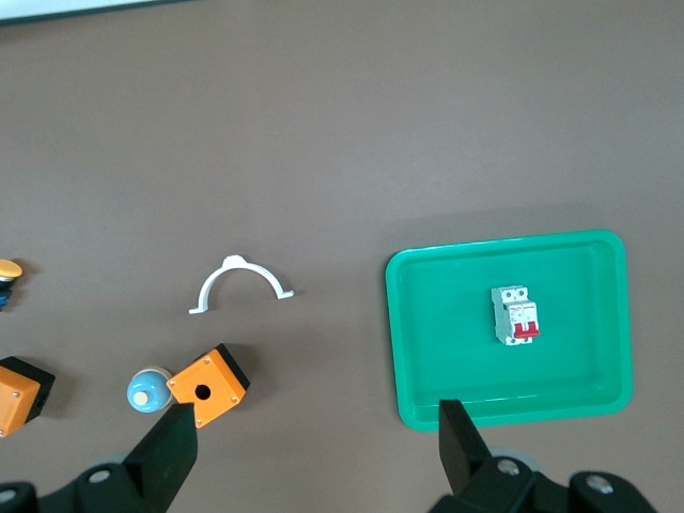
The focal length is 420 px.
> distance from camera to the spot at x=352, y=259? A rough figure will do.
~602 mm
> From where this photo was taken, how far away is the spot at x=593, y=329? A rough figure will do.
~603 mm
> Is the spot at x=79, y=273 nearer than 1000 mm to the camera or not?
yes
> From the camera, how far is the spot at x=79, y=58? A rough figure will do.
~586 mm
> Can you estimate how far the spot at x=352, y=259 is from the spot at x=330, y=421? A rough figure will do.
~247 mm
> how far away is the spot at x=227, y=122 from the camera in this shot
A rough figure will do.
~590 mm
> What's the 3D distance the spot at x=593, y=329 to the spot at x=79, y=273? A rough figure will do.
~764 mm
